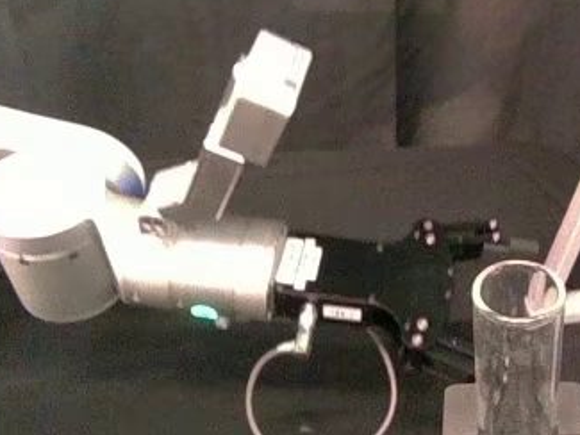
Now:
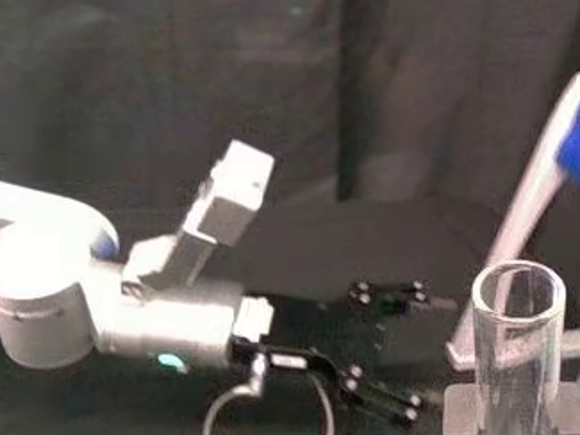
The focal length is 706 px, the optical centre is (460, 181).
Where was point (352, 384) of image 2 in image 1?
[418, 340]
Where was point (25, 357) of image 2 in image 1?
[40, 308]
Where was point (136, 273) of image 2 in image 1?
[156, 206]
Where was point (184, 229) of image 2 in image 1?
[206, 146]
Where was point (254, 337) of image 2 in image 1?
[300, 285]
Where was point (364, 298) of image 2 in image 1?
[430, 240]
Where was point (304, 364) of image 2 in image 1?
[360, 317]
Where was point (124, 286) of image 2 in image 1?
[142, 222]
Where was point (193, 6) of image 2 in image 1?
out of view
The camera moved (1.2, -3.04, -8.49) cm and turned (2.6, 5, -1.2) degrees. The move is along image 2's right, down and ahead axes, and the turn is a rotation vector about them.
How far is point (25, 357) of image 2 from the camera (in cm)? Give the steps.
Same point in image 1: (40, 308)
Lens distortion: small
With the camera's turn undone = (40, 308) rotated by (-2.6, -5, 1.2) degrees = (-56, 340)
Parallax in x = -56 - 25 = -81 px
Pixels from centre = -56 - 460 = -516 px
Depth = (focal length * move right - pixels from centre * move ahead) / parallax = (706 * 1.2 - (-516) * (-8.49)) / (-81) = (847.2 - 4380.84) / (-81) = -3533.64 / (-81) = 43.6 cm
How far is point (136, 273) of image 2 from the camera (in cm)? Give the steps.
Same point in image 1: (156, 206)
Lens distortion: small
With the camera's turn undone = (156, 206) rotated by (-2.6, -5, 1.2) degrees = (78, 233)
Parallax in x = 78 - 136 = -58 px
Pixels from centre = 78 - 460 = -382 px
Depth = (focal length * move right - pixels from centre * move ahead) / parallax = (706 * 1.2 - (-382) * (-8.49)) / (-58) = (847.2 - 3243.18) / (-58) = -2395.98 / (-58) = 41.3 cm
